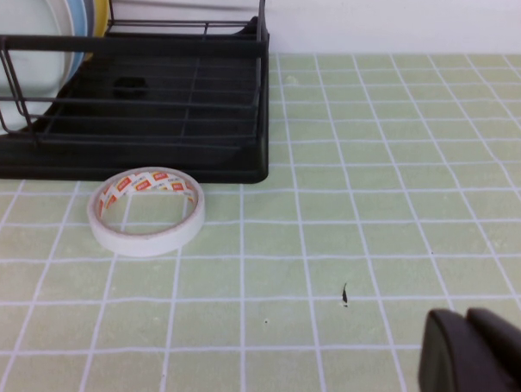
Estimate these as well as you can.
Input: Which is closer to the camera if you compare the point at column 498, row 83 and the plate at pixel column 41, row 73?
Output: The plate at pixel column 41, row 73.
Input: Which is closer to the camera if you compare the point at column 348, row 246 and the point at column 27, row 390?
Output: The point at column 27, row 390.
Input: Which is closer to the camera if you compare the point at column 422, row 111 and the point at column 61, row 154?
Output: The point at column 61, row 154.
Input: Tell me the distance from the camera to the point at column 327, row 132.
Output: 50.5 centimeters.
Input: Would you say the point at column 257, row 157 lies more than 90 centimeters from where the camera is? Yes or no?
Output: No.
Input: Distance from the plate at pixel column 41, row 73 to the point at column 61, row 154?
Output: 8.5 centimeters.
